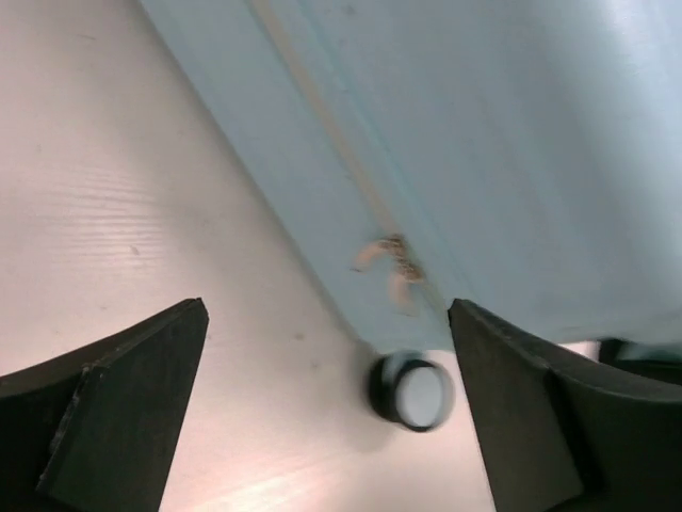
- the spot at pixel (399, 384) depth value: 323 mm
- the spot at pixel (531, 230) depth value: 192 mm
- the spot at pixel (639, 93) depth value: 155 mm
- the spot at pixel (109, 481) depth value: 88 mm
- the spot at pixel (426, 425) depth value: 326 mm
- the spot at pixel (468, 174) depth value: 197 mm
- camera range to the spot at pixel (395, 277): 260 mm
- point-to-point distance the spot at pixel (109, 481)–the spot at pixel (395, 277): 194 mm
